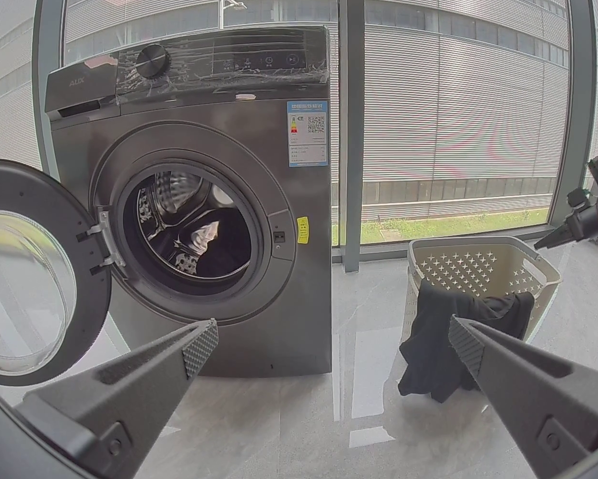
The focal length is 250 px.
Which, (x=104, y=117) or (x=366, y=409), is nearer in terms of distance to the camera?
(x=104, y=117)

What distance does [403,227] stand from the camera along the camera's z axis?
3.836ft

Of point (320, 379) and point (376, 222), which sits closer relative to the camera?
point (320, 379)

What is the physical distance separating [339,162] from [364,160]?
11.9 cm

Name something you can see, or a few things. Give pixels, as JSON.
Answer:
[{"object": "drum", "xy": [193, 231]}]

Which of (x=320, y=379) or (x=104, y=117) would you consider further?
(x=320, y=379)

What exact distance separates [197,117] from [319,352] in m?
0.601

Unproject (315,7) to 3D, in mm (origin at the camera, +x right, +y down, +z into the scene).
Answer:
(42, -900, 725)

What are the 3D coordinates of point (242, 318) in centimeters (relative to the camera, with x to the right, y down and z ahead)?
(-13.2, 18.4, 57.6)

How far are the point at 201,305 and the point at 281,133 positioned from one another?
418mm

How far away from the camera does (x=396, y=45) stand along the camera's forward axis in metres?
0.761

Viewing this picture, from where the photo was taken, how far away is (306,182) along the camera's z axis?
1.391 feet

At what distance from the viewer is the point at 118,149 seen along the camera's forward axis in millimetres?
398

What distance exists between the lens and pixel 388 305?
916 millimetres

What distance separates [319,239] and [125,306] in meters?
0.509

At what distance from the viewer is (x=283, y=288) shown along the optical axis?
1.747ft

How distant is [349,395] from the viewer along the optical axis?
2.070 feet

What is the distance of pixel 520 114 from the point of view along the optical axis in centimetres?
86.3
